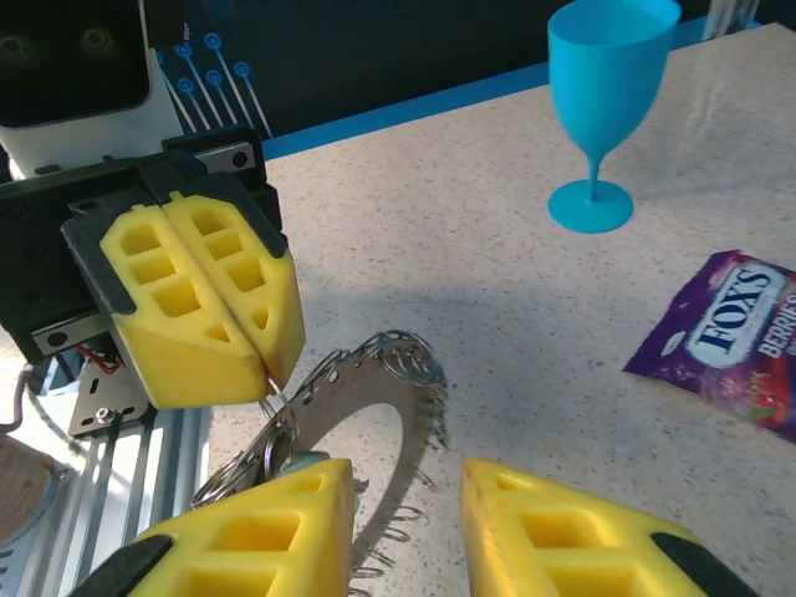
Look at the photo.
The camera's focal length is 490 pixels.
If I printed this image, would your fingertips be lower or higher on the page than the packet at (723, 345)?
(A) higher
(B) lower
B

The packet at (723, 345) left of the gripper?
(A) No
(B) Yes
A

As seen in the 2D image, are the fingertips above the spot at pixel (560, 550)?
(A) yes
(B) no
A

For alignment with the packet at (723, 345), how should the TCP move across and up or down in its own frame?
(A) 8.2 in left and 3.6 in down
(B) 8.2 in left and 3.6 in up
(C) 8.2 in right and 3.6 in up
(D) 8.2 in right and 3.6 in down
D

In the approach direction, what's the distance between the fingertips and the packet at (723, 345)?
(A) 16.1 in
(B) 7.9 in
B

